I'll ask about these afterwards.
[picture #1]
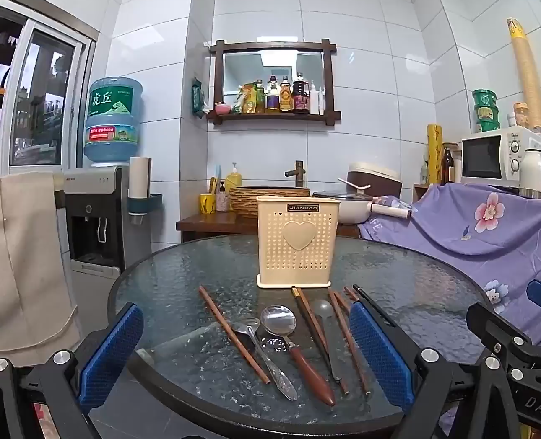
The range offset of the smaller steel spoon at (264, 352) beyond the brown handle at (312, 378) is 0.049 meters.
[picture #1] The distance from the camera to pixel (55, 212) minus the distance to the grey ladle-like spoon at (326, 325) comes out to 0.513 meters.
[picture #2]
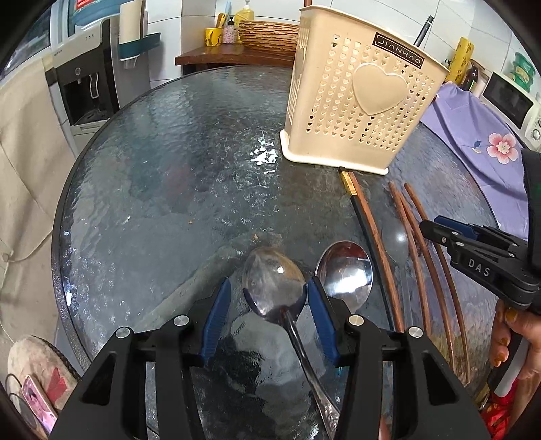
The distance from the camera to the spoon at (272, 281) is 0.114 meters.
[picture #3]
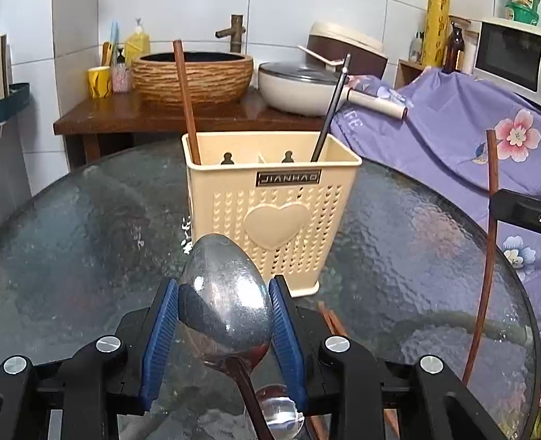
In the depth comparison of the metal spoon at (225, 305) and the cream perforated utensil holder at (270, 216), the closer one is the metal spoon.
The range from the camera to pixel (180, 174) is 0.541 meters.
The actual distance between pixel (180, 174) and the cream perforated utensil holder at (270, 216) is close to 0.332 meters.
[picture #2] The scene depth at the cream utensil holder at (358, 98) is 0.141 meters.
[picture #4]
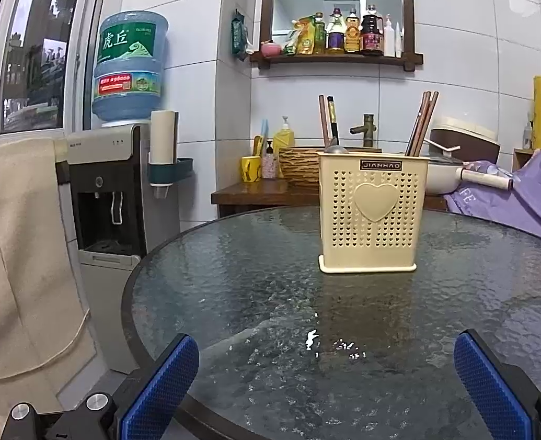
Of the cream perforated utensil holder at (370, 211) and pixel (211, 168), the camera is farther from pixel (211, 168).
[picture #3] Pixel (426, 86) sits 1.030 meters from the camera.
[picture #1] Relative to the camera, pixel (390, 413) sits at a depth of 0.161 meters.
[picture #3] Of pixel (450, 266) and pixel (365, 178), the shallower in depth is pixel (450, 266).
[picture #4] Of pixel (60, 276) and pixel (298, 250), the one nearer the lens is pixel (298, 250).
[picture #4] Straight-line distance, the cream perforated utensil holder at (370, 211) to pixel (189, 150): 0.917 meters.
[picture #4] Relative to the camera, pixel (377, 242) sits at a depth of 0.399 meters.
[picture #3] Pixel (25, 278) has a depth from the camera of 0.287 meters.
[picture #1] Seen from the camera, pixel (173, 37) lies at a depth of 1.005 meters.
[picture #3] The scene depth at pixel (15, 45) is 0.603 meters.
